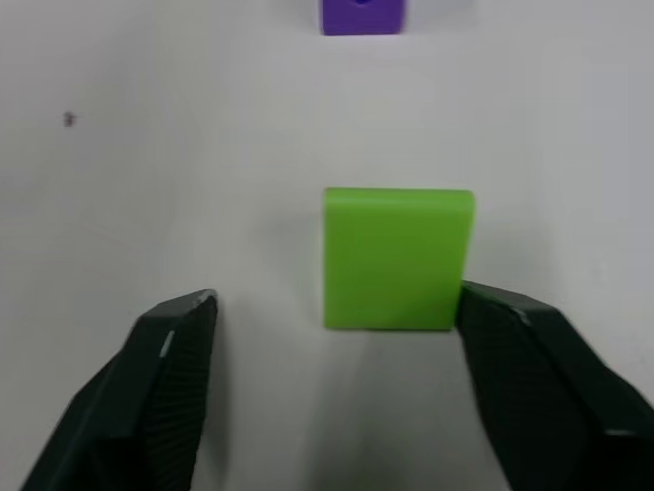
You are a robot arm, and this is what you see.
the lime green block near (397, 259) - width (centimetres): 3.0
